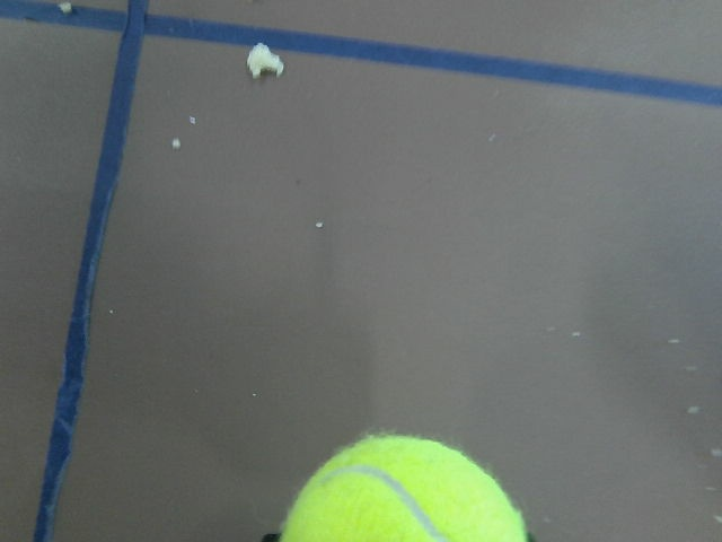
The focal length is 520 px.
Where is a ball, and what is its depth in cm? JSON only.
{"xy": [392, 488], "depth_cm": 13.6}
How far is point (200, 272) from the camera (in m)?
0.236
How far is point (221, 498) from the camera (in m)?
0.225
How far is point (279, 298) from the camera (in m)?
0.236
